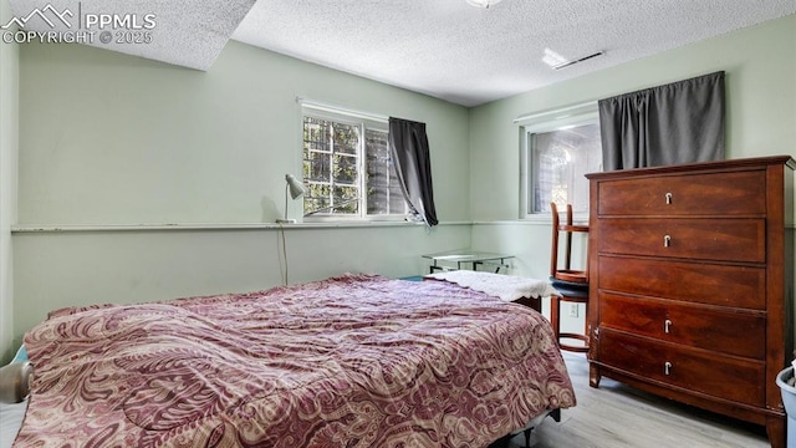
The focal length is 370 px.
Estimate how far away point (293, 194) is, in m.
2.686
